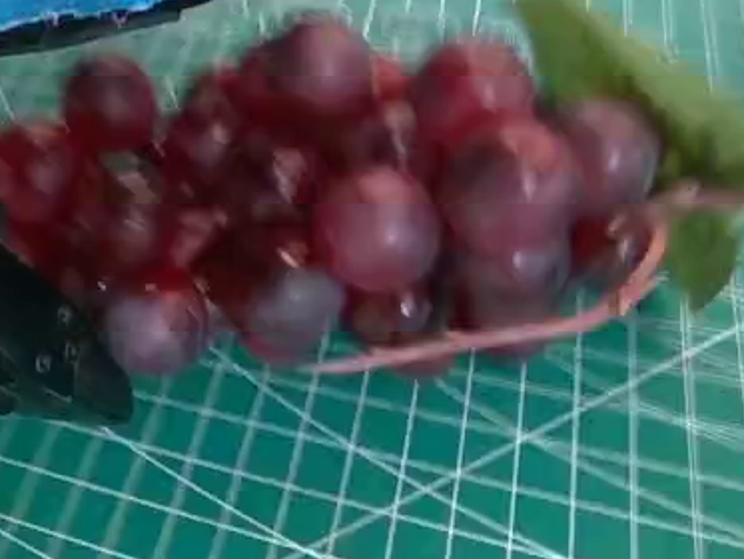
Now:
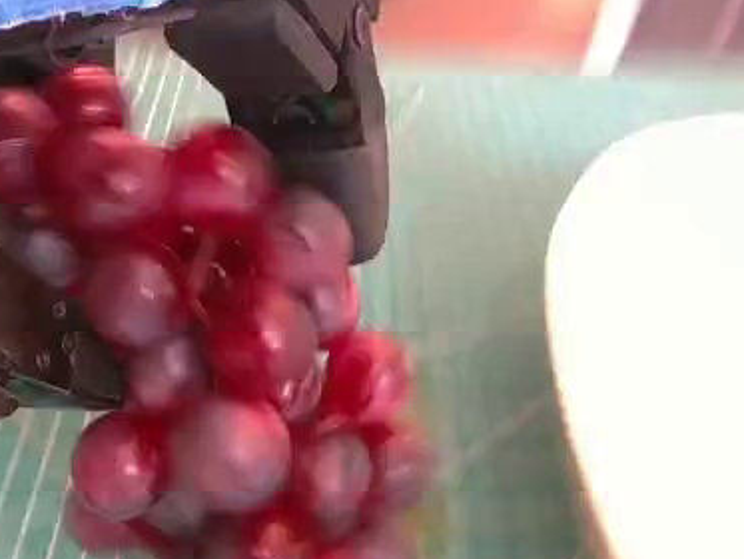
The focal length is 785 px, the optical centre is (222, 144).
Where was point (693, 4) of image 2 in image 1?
out of view
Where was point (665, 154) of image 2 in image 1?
out of view
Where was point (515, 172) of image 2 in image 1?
out of view
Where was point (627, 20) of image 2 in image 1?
out of view
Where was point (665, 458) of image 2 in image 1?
out of view
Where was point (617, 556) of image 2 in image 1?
out of view
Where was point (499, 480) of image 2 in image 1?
out of view
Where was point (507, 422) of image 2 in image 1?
out of view
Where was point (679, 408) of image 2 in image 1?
out of view
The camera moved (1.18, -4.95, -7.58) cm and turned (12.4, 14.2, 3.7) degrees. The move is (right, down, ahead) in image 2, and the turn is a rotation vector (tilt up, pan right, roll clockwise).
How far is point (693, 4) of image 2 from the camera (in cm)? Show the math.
In image 1: out of view, so can't triangulate
Depth: about 141.9 cm
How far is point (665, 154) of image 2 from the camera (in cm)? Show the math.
In image 1: out of view, so can't triangulate
Depth: about 26.9 cm
